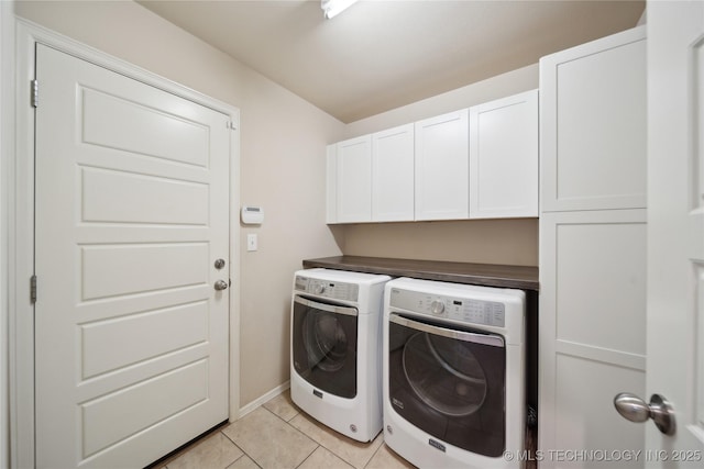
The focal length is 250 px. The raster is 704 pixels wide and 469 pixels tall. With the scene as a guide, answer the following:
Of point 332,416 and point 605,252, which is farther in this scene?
point 332,416

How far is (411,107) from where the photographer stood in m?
2.28

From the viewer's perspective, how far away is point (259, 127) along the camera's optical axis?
1836mm

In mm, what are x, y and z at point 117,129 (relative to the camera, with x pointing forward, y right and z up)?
(1196, -1121, 504)

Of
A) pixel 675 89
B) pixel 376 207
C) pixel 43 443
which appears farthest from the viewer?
pixel 376 207

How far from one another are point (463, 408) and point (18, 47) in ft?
7.89

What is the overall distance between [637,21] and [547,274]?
146 centimetres

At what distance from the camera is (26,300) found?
1.00 meters

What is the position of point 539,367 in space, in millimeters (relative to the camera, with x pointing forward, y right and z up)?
(1267, 948, -673)

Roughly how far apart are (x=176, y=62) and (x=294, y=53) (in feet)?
2.24

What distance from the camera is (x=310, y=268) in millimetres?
2129

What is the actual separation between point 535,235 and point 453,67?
51.8 inches

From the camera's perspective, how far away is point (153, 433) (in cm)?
131

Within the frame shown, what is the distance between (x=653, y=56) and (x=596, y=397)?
1359 mm

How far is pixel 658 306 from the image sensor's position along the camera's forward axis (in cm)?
52

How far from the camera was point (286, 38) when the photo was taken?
1511mm

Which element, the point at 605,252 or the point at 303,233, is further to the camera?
the point at 303,233

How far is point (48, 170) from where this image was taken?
104 cm

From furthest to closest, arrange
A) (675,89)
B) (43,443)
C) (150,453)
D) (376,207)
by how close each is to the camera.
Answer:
(376,207) → (150,453) → (43,443) → (675,89)

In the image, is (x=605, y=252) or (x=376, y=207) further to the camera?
(x=376, y=207)

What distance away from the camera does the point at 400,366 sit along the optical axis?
1373mm

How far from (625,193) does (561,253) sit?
343 mm

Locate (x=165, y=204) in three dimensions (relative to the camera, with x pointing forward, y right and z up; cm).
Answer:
(135, -101, 16)
